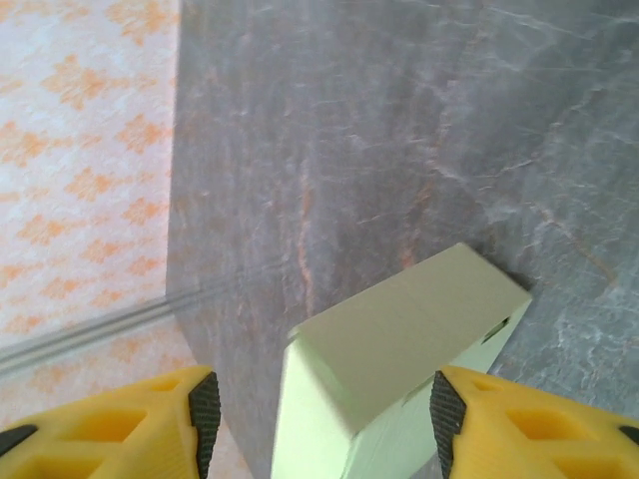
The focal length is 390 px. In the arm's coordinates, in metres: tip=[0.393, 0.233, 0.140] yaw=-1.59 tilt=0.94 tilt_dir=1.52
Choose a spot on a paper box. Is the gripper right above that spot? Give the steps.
Paper box: at (362, 361)
Going straight down, the gripper lands at: (561, 250)
Error right in the picture ≈ -0.019 m
Error up in the picture ≈ -0.022 m
Picture right, in the arm's axes = (cos(yaw), sin(yaw)) = (cos(-1.59), sin(-1.59)) = (-0.019, -1.000)
Picture up, in the arm's axes = (-sin(yaw), cos(yaw)) = (1.000, -0.019)
Move = error right × picture right + error up × picture up = -0.019 × (-0.019, -1.000) + (-0.022) × (1.000, -0.019) = (-0.022, 0.019) m
Target = tip + move = (0.393, 0.233) + (-0.022, 0.019) = (0.371, 0.252) m
Length of the move = √((-0.022)² + 0.019²) = 0.029 m
Lined up (within 0.02 m)? 0.029 ≥ 0.02, so no
